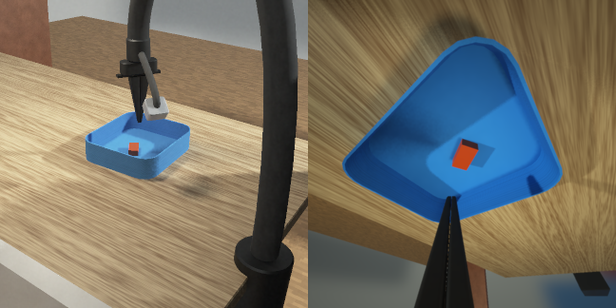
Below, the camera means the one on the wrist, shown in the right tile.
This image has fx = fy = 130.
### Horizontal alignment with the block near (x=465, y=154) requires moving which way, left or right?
right

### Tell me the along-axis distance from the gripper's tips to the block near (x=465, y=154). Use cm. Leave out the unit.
6

